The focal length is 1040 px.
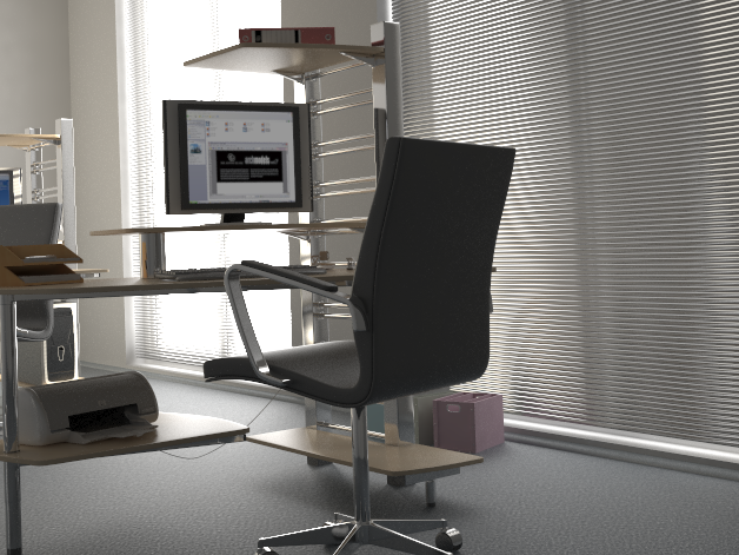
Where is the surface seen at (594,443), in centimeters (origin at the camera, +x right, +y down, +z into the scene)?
(84, 62, 397)

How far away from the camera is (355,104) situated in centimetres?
366

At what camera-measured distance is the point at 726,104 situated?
354 centimetres

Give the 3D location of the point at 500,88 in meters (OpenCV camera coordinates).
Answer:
(0.55, -0.79, 4.35)

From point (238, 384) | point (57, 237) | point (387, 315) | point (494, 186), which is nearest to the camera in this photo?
point (387, 315)

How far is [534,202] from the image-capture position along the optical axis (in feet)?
13.9

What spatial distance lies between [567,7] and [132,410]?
226cm

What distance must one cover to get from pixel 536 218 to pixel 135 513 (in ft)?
6.40

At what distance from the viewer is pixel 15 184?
18.9ft

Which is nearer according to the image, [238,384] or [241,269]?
[241,269]

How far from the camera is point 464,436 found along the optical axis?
4.08 metres

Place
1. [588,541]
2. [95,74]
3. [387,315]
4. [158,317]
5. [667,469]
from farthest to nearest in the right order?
[95,74], [158,317], [667,469], [588,541], [387,315]

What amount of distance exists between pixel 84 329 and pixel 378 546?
17.8 feet

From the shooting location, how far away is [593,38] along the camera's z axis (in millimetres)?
3964

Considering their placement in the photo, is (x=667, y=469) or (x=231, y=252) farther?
(x=231, y=252)

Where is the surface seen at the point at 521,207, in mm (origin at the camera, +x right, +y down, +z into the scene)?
(624, -286, 4289)

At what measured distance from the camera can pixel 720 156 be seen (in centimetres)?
357

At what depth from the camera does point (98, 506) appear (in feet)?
11.1

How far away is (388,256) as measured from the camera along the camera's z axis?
230 cm

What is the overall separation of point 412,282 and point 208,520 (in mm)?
1215

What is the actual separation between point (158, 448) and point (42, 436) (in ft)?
1.07

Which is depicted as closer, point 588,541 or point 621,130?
point 588,541

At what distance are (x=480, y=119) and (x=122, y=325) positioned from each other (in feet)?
11.7
